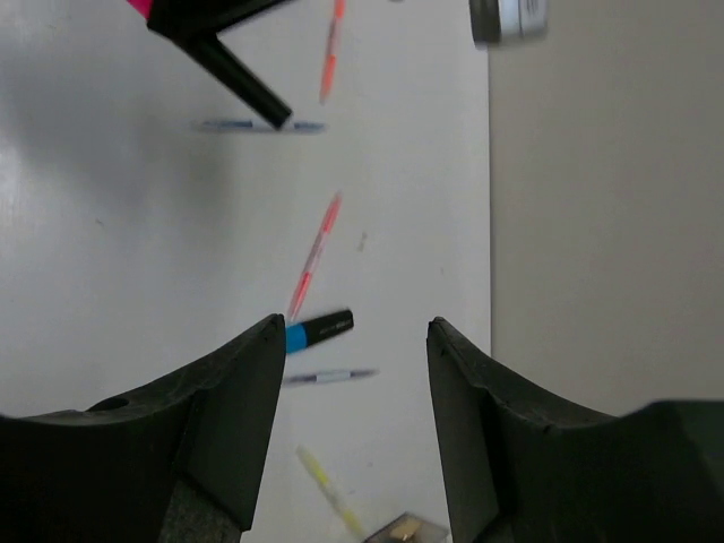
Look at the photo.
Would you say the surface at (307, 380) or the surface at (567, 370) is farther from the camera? The surface at (567, 370)
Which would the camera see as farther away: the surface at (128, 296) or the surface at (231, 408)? The surface at (128, 296)
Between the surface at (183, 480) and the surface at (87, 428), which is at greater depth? The surface at (183, 480)
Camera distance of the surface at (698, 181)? 55.0 centimeters
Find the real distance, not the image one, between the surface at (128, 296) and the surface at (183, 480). 30.2 centimeters
